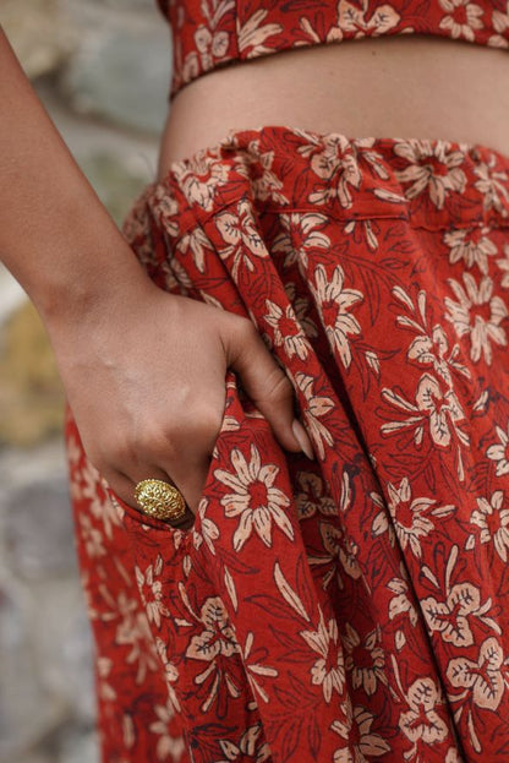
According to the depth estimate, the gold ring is 47.8 cm from the camera.
